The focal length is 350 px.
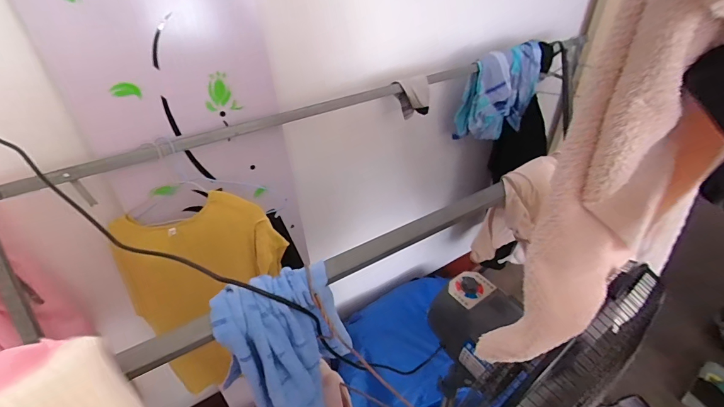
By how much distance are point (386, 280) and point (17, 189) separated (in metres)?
1.264

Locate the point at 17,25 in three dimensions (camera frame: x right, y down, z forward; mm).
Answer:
(-580, -299, 596)

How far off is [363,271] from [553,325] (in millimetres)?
1241

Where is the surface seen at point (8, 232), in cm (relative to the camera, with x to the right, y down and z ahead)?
(-71.7, 5.8, 71.8)

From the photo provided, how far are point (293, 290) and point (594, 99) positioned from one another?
1.158ft

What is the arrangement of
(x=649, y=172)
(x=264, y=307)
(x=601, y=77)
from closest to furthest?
1. (x=601, y=77)
2. (x=649, y=172)
3. (x=264, y=307)

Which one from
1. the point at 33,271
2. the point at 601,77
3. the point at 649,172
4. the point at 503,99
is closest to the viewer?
the point at 601,77

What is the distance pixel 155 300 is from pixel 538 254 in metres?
0.849

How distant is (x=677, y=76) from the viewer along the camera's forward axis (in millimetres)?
237

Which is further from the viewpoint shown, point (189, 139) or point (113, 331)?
point (113, 331)

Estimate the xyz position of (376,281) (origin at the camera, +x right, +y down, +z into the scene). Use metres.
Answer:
(0.064, 0.350, 1.594)

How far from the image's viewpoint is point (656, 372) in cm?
145.9

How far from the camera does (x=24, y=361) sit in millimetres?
310

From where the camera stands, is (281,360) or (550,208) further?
(281,360)

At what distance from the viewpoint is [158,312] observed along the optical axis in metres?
0.860

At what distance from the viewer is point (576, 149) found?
1.000ft

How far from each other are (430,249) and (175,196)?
1.149 m

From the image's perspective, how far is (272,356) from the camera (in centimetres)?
40.8

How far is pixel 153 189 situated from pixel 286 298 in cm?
55.7

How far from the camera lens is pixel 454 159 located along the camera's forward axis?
1.379 m

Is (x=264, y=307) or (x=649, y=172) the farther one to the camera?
(x=264, y=307)

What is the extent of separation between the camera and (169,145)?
0.727 m

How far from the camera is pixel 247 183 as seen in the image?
898 mm
